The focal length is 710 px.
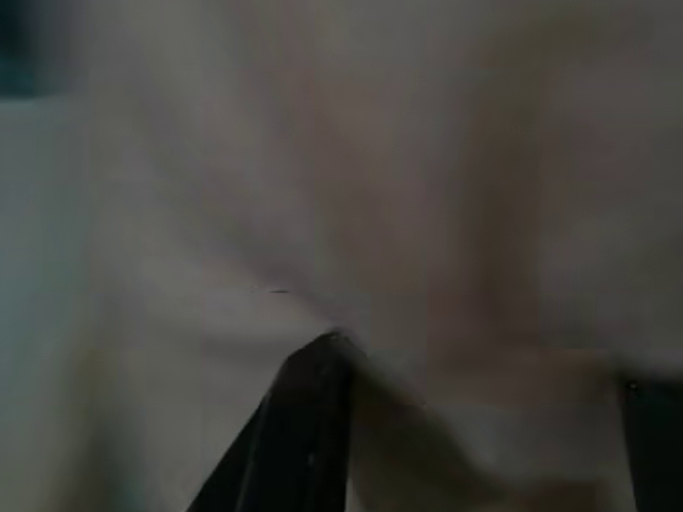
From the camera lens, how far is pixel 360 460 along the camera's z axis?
10.0 cm

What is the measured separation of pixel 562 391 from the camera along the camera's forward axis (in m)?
0.09

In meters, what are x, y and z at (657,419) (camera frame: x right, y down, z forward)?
(0.037, 0.019, 0.080)

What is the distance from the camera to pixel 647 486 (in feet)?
0.27

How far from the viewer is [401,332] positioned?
0.292 feet

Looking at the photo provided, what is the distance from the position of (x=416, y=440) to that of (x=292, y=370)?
2.3 centimetres

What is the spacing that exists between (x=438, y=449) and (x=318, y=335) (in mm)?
27

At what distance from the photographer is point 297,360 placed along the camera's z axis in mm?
88

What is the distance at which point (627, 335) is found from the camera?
0.08m

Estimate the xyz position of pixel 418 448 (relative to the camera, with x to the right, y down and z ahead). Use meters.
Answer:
(0.011, 0.027, 0.100)

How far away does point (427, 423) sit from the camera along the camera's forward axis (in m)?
0.10

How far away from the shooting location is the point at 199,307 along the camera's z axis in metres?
0.11

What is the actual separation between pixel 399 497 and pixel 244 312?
0.114 feet

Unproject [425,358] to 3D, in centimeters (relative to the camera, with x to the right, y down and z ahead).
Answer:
(1.1, 1.3, 9.0)

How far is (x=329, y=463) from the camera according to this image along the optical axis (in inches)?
3.37
